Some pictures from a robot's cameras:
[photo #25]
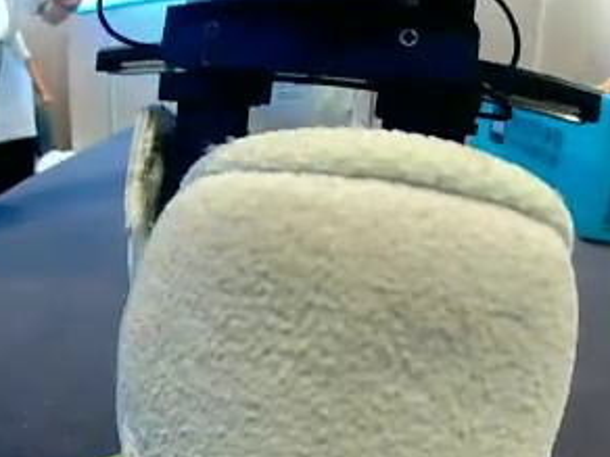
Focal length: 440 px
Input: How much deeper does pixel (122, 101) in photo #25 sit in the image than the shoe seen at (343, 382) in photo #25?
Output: With the shoe seen at (343, 382) in photo #25 set to zero depth, pixel (122, 101) in photo #25 sits at 178.2 cm.
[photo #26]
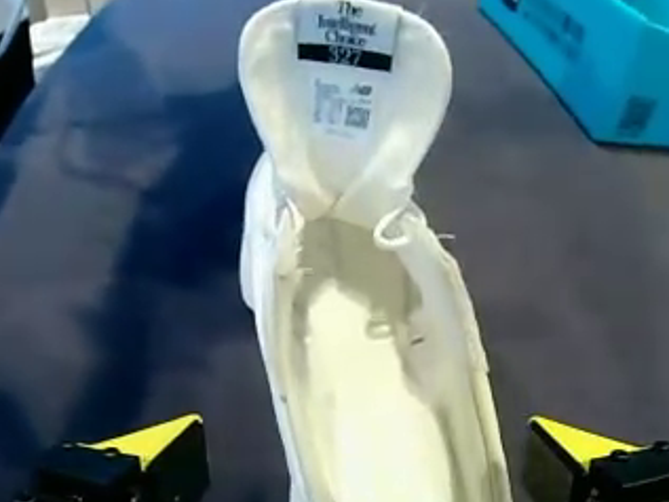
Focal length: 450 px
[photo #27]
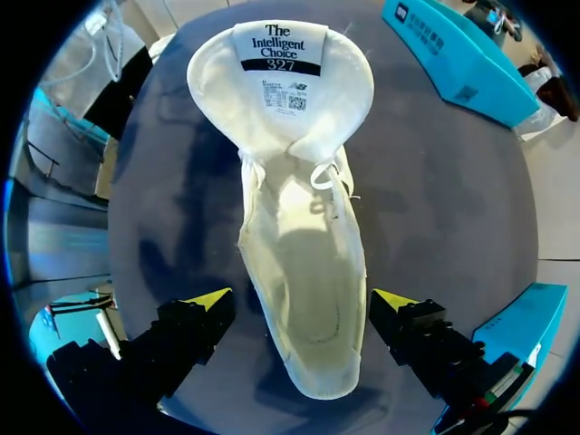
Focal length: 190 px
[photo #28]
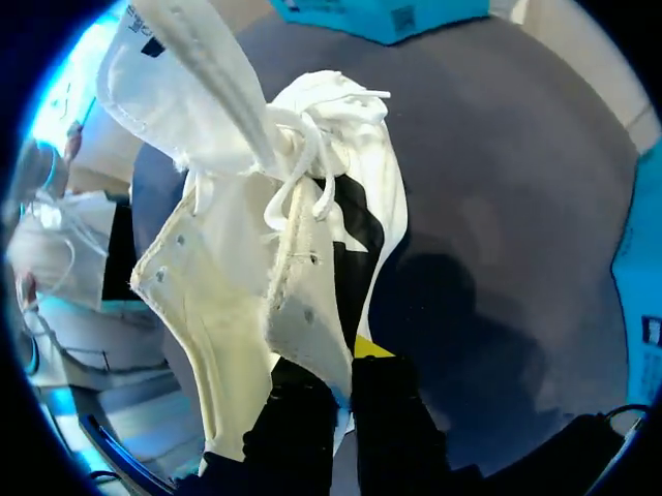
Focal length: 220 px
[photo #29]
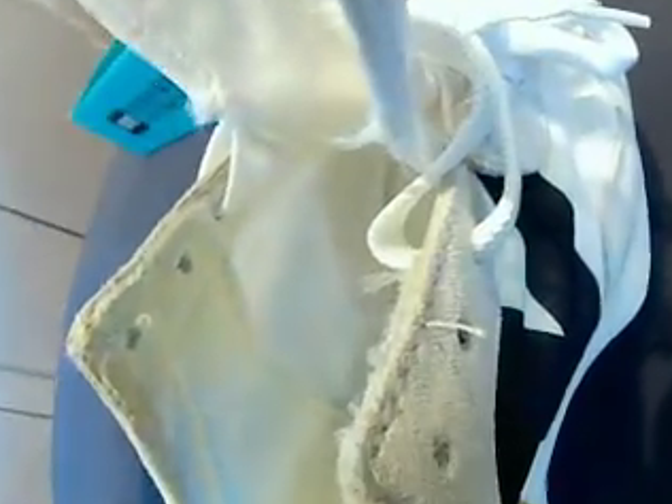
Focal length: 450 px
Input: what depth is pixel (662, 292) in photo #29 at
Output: Relative to the camera, pixel (662, 292) in photo #29 sits at a depth of 14.8 cm.
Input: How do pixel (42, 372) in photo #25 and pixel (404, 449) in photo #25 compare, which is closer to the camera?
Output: Between pixel (42, 372) in photo #25 and pixel (404, 449) in photo #25, the one closer to the camera is pixel (404, 449) in photo #25.
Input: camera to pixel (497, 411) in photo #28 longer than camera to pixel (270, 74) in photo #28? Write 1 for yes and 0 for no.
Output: 0
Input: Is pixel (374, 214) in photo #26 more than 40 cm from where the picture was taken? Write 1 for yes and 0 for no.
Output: 0
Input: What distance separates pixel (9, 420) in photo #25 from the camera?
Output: Pixel (9, 420) in photo #25 lies at roughly 14.2 cm from the camera.
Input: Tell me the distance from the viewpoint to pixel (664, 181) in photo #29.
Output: The distance between the camera and pixel (664, 181) in photo #29 comes out to 16.2 cm.
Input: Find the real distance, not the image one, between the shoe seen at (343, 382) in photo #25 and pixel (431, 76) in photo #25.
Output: The vector from the shoe seen at (343, 382) in photo #25 to pixel (431, 76) in photo #25 has a length of 7.3 cm.
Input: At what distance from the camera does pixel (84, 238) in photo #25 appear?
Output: Measured from the camera, pixel (84, 238) in photo #25 is 32.1 cm away.
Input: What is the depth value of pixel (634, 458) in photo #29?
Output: The camera depth at pixel (634, 458) in photo #29 is 13.3 cm.
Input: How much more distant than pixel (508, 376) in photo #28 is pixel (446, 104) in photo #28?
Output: Pixel (446, 104) in photo #28 is farther from the camera than pixel (508, 376) in photo #28 by 3.6 cm.
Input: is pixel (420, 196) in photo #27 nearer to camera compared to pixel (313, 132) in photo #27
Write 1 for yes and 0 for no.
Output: 0
